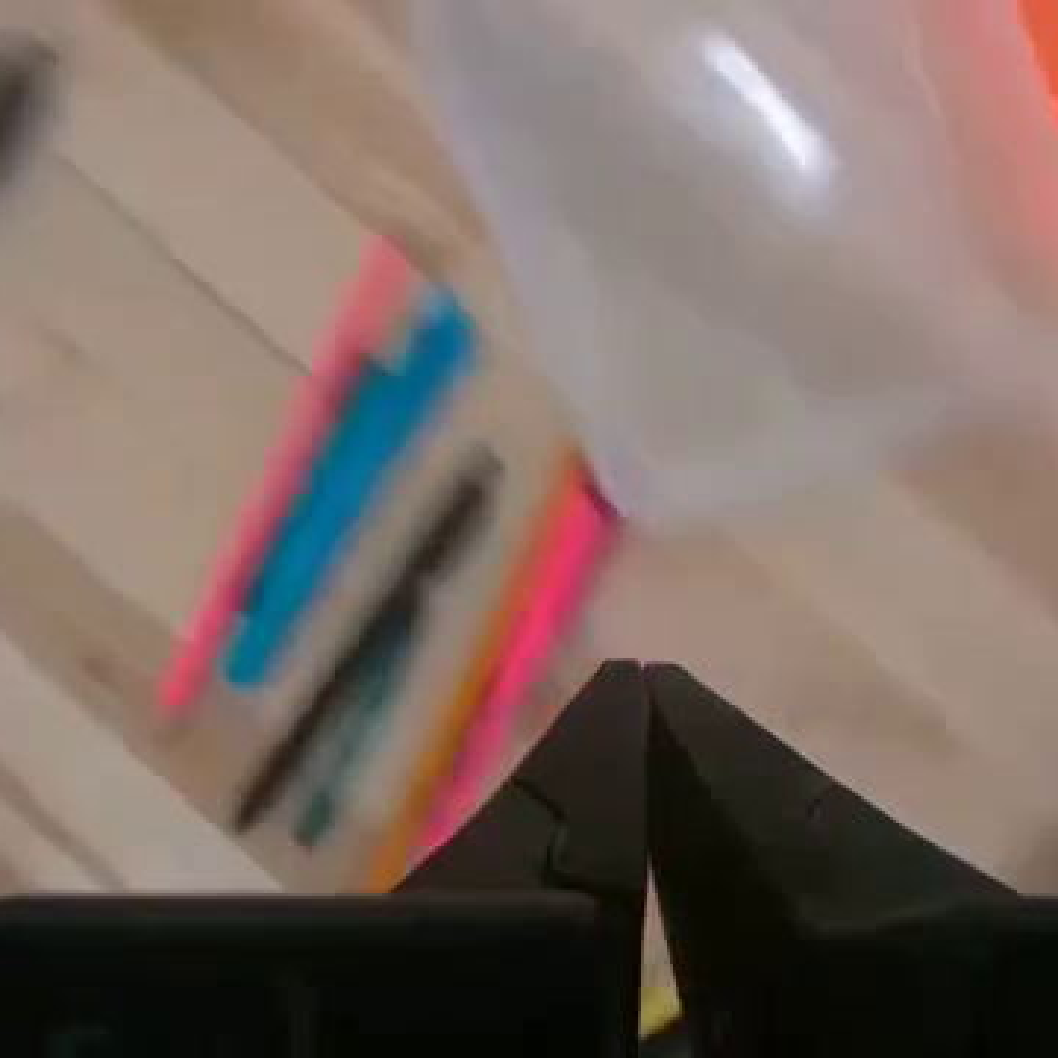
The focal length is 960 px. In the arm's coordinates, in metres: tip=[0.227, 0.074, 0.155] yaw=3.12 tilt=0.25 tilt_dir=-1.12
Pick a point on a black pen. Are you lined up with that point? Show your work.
Black pen: at (392, 621)
Where the gripper would land: (653, 516)
Error right in the image ≈ -0.077 m
Error up in the image ≈ -0.033 m
Image right, in the arm's axes = (cos(yaw), sin(yaw)) = (cos(3.12), sin(3.12)) = (-1.000, 0.022)
Image up, in the arm's axes = (-sin(yaw), cos(yaw)) = (-0.022, -1.000)
Move = error right * image right + error up * image up = -0.077 * (-1.000, 0.022) + (-0.033) * (-0.022, -1.000) = (0.078, 0.031) m
Target = tip + move = (0.227, 0.074) + (0.078, 0.031) = (0.305, 0.105) m
Distance to move = sqrt(0.078^2 + 0.031^2) = 0.084 m
Lined up (within 0.02 m)? 0.084 >= 0.02, so no
